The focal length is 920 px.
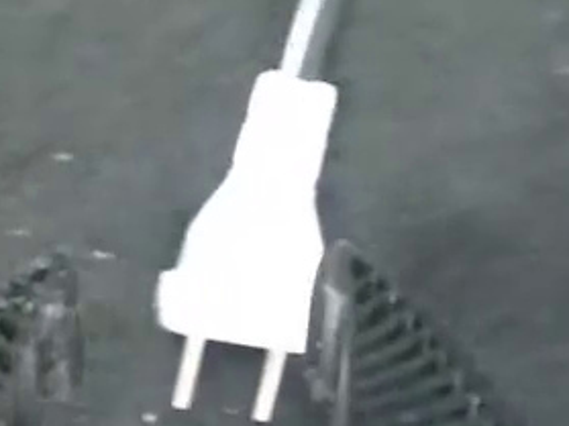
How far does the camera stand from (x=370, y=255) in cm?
14.2

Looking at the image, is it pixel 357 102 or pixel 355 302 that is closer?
pixel 355 302

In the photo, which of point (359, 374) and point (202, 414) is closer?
point (359, 374)

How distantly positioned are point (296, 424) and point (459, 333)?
29 mm

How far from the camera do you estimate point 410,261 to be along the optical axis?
0.470 ft

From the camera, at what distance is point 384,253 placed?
5.60 inches

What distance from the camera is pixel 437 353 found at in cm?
10.6

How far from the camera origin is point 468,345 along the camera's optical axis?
0.491 ft

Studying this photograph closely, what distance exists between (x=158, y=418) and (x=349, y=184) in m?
0.048

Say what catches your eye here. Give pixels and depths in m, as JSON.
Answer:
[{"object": "plug", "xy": [251, 245], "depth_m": 0.128}]

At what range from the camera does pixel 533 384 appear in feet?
0.504

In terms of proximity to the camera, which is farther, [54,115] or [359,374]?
[54,115]

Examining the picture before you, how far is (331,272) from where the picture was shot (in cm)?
11.6

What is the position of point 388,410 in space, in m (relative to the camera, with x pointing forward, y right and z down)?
(0.098, 0.010, 0.020)

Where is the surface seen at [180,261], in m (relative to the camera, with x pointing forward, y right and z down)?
(0.135, -0.015, 0.007)

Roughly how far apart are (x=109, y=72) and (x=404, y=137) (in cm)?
4.3

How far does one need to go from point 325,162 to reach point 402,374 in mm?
41

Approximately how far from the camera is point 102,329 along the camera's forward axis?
0.140m
